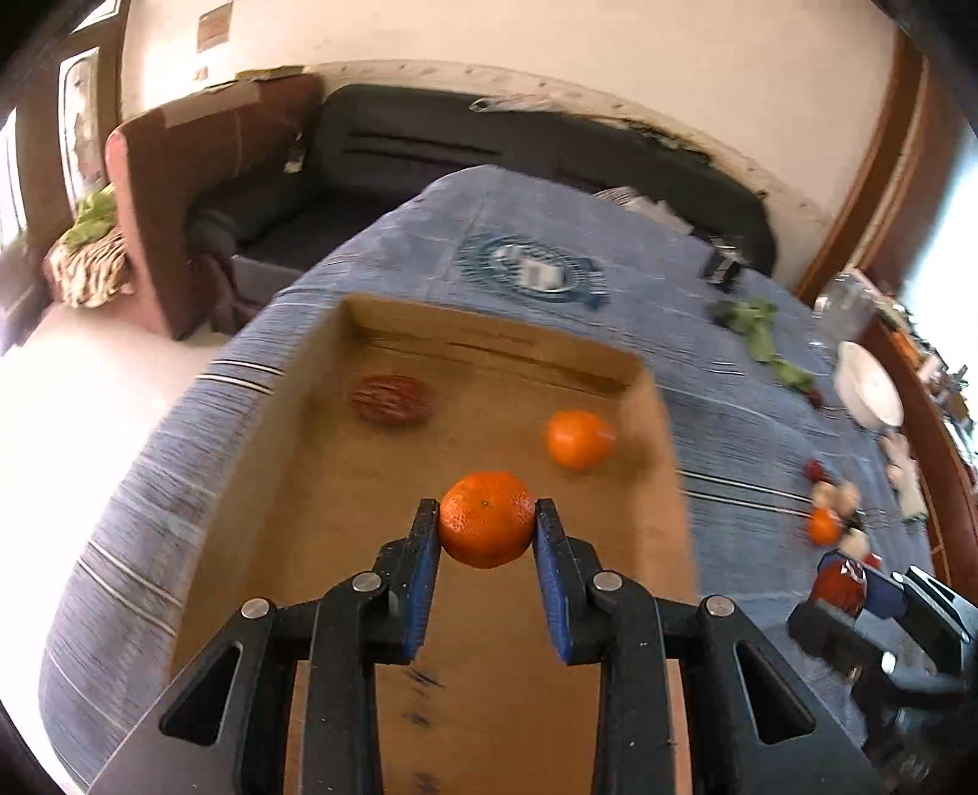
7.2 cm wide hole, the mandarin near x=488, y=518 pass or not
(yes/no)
Yes.

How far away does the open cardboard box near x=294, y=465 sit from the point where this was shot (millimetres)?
Approximately 177 mm.

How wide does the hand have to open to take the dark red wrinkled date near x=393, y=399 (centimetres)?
Approximately 2.8 cm.

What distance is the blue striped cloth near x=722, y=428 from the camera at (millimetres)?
Approximately 260 mm.

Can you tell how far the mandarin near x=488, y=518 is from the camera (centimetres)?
Approximately 10.7 cm.

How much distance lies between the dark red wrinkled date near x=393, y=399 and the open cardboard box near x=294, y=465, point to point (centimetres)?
Approximately 6.4 cm.

